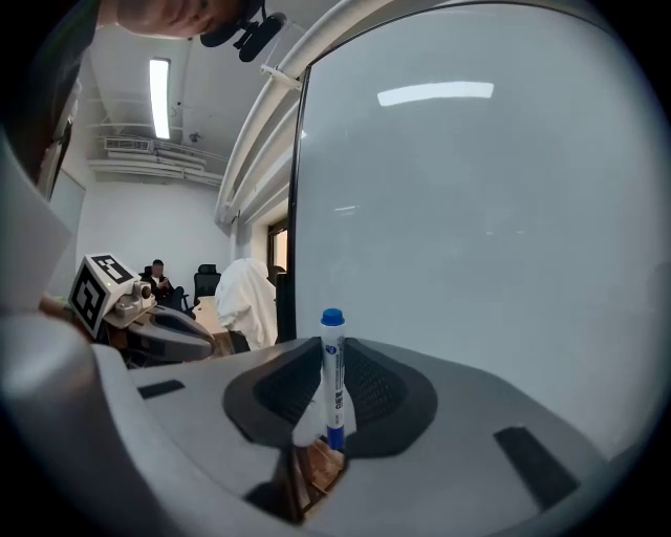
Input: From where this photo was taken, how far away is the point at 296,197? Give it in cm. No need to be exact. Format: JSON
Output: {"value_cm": 25}
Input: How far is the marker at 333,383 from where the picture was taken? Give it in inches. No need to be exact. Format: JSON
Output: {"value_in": 4}
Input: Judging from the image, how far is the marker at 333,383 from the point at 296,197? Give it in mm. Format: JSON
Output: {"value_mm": 255}
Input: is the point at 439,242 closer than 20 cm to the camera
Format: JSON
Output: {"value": true}
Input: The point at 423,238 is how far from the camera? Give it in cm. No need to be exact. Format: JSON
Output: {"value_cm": 14}
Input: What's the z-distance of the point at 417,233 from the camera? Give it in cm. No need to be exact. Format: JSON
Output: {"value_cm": 14}
